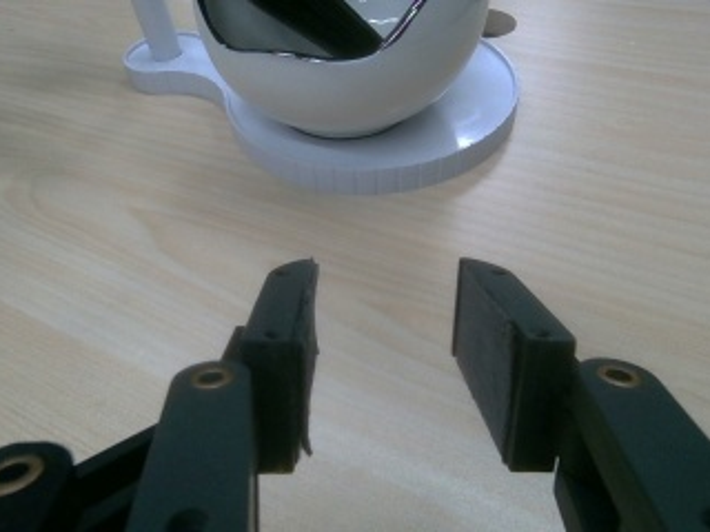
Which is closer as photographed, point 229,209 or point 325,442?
point 325,442

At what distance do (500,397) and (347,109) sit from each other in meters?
0.156

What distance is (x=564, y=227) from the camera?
0.217m

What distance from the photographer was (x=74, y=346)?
0.190 metres

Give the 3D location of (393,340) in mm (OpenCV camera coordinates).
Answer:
(15, 28, 184)

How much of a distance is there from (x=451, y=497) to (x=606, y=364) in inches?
3.69

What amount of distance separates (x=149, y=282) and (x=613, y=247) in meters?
0.201

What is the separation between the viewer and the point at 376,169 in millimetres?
229

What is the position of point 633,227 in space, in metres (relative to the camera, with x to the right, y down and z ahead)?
(0.122, -0.017, 0.214)

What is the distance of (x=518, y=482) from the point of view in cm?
15.0

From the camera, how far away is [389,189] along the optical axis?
9.28 inches

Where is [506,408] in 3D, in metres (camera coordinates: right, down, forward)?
(0.024, 0.023, 0.078)

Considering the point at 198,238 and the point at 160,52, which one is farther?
the point at 160,52

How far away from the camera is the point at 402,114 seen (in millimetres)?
219

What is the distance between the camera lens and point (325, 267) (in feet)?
0.689

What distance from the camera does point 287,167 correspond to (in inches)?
9.58

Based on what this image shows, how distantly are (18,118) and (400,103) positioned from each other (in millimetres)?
258

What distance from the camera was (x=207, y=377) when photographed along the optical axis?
0.227ft

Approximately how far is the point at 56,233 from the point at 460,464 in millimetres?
213

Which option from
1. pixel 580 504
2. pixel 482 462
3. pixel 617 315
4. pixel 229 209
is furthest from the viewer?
pixel 229 209

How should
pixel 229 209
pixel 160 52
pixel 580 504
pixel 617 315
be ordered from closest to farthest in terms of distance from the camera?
pixel 580 504
pixel 617 315
pixel 229 209
pixel 160 52

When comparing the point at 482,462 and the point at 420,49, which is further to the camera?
the point at 420,49

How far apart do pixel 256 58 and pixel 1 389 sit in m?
0.163
